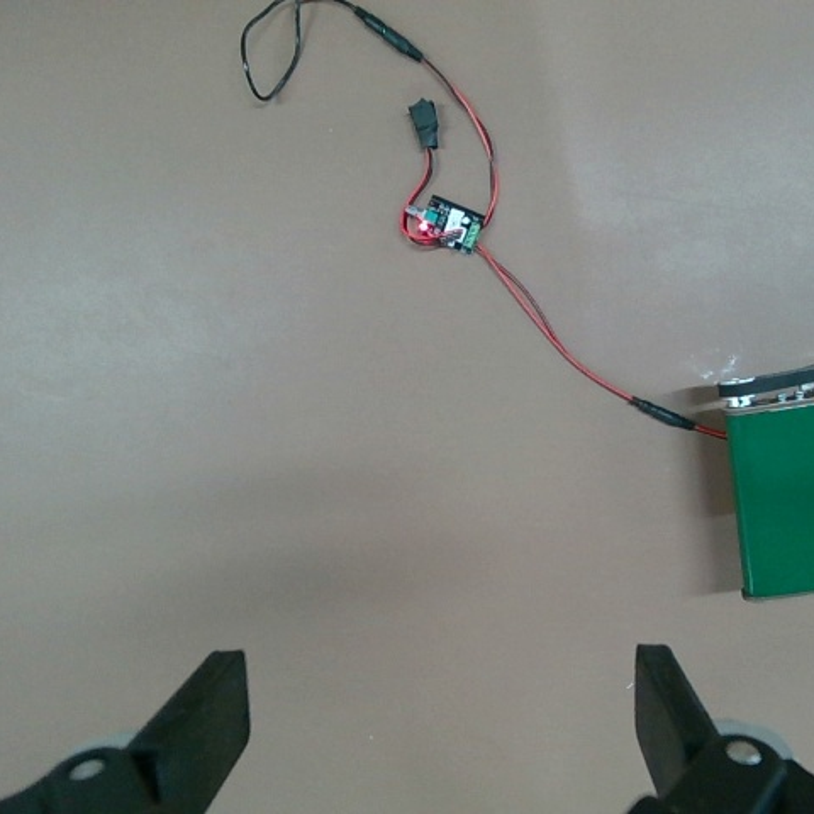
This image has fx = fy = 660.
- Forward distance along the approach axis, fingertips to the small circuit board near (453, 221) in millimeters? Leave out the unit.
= 403
